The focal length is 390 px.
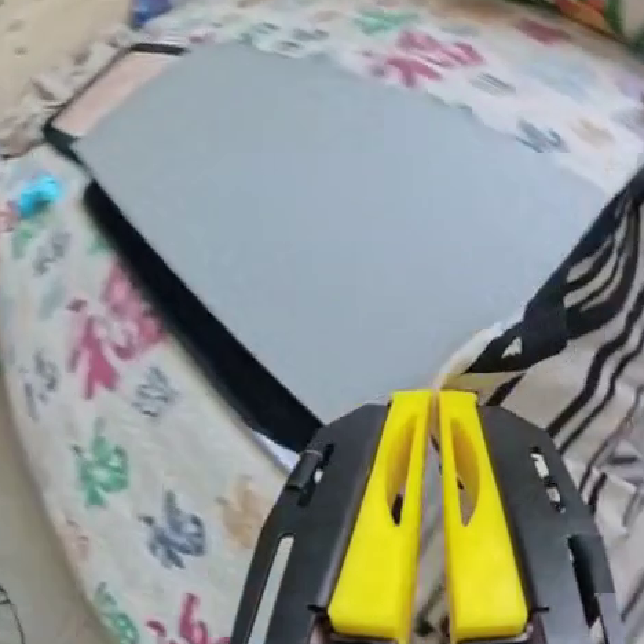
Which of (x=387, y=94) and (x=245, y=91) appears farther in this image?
(x=245, y=91)

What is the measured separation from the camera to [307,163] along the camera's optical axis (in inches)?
25.17

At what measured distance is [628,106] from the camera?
21.79 inches

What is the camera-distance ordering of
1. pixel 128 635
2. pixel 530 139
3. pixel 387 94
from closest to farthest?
pixel 128 635, pixel 530 139, pixel 387 94

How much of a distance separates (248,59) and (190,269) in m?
0.665

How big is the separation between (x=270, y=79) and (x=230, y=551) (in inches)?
36.18

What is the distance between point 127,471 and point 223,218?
0.414m

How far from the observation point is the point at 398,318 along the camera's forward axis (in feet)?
1.530

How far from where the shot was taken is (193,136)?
0.795 m

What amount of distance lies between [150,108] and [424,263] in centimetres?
91.5

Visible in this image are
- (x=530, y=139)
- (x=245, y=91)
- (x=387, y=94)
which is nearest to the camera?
(x=530, y=139)

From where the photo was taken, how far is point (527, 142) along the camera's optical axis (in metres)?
0.557

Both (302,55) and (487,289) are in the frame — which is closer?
(487,289)

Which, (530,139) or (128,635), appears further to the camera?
(530,139)

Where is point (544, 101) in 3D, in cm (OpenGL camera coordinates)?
(38.8, 44.7, -60.1)

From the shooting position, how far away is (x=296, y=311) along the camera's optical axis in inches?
20.20

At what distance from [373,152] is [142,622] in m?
0.786

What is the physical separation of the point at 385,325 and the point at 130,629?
570 millimetres

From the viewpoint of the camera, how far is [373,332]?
1.536 feet

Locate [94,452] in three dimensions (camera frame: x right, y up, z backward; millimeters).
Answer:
(-378, -186, -560)

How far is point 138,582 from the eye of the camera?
1.470ft

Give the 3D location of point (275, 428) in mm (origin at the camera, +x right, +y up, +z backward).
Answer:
(-59, -126, -461)

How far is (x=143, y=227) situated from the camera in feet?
2.309
